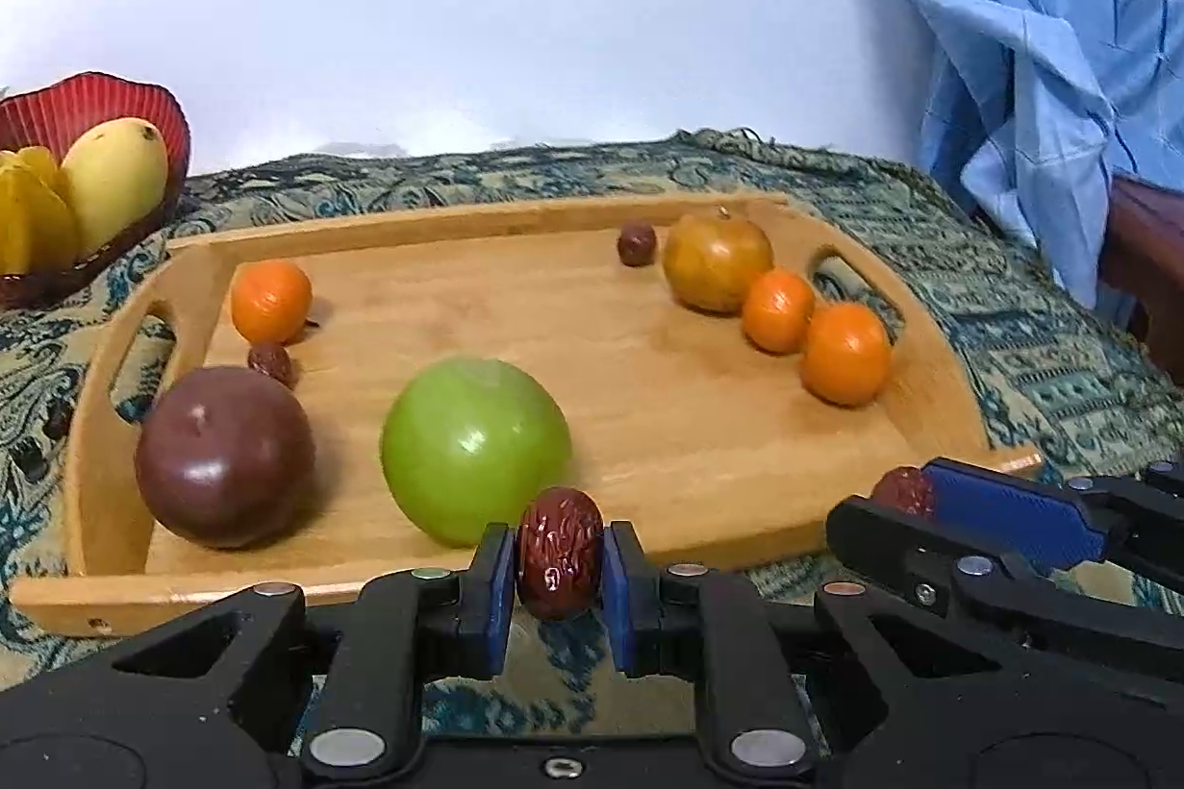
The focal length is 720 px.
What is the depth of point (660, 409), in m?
0.294
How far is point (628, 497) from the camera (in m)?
0.255
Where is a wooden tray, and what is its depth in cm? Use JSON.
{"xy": [663, 530], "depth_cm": 21.8}
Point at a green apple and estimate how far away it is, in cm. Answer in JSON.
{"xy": [475, 449], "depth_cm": 20.3}
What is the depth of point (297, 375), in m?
0.304
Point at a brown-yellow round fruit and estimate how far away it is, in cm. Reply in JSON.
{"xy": [717, 263], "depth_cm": 32.6}
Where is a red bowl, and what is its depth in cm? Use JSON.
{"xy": [114, 98], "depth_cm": 47.3}
